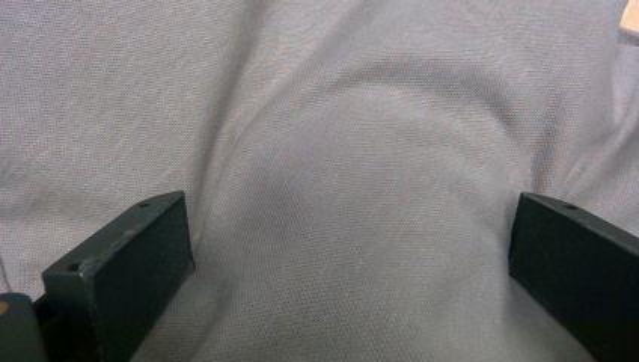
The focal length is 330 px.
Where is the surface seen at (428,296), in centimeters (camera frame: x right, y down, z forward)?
(3.1, 3.3, 9.3)

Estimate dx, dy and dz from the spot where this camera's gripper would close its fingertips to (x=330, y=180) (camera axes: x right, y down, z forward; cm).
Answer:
(-0.1, 0.4, 0.2)

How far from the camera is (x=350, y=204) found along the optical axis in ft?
0.34

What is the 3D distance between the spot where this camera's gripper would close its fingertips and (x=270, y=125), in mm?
31

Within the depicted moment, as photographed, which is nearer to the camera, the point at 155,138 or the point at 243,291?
the point at 243,291

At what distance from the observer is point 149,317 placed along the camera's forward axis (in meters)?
0.07

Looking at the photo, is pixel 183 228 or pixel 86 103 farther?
pixel 86 103

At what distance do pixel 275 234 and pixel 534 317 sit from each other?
0.07 meters

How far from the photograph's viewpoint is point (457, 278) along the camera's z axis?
0.10 metres

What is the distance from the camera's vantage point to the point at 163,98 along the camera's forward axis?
0.13 metres

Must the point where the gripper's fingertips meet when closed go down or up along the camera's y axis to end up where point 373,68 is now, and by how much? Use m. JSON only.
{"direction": "up", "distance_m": 0.040}

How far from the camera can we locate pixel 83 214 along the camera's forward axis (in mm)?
103

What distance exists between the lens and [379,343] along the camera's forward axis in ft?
0.28

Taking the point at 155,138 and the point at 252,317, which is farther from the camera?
the point at 155,138

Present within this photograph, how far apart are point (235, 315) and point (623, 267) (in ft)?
0.28

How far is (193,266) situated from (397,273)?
0.06 meters

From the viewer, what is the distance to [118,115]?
0.417 feet

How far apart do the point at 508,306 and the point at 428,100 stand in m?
0.08

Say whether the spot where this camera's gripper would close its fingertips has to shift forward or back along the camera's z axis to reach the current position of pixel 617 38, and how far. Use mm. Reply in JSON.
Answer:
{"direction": "forward", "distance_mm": 34}

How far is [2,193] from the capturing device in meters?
0.11

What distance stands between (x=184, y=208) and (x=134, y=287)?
2.3cm

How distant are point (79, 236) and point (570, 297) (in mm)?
126

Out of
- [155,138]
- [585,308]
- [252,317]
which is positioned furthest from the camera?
[155,138]

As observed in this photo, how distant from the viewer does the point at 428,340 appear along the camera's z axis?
0.286ft

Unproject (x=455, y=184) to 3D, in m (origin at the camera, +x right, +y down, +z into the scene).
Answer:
(0.046, 0.001, 0.109)

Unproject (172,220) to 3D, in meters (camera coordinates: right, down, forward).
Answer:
(-0.035, 0.009, 0.078)

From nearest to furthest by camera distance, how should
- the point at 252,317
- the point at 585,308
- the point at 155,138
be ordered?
the point at 585,308 < the point at 252,317 < the point at 155,138
